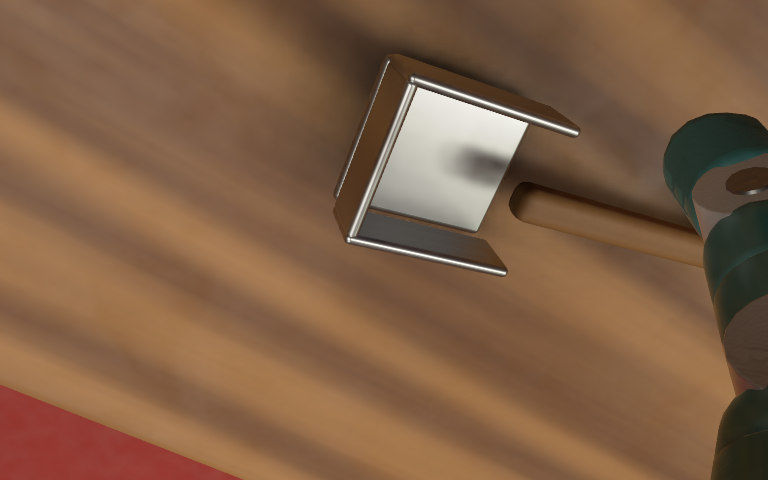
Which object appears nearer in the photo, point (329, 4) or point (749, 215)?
point (749, 215)

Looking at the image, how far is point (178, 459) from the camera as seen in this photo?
4.279 feet

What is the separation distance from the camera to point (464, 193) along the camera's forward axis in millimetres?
237

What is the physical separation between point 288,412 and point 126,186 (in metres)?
0.115

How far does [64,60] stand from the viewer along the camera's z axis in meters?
0.211

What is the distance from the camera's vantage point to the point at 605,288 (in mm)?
269

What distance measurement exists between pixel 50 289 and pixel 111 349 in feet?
0.108

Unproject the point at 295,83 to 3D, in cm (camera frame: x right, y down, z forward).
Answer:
(-2.9, -5.2, 22.1)

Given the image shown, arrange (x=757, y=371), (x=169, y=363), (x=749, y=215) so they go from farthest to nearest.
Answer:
1. (x=169, y=363)
2. (x=749, y=215)
3. (x=757, y=371)

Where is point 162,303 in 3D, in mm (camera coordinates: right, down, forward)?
(-84, 24, 254)

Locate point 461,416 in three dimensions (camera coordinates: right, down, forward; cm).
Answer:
(3.4, 7.7, 29.3)

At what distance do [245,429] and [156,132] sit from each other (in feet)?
0.435

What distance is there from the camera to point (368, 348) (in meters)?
0.272

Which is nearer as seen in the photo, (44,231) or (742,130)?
(742,130)

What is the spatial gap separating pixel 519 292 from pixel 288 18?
135 millimetres

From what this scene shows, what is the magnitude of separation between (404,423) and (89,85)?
18.2 centimetres

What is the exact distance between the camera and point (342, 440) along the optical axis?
11.52 inches

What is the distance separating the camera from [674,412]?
0.303 m

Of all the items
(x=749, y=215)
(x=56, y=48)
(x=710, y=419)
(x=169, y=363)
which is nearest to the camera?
(x=749, y=215)

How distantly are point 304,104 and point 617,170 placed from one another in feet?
0.380

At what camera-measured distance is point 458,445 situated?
0.985 ft

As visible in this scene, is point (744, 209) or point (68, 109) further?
point (68, 109)

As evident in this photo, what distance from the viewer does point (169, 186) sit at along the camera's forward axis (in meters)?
0.233
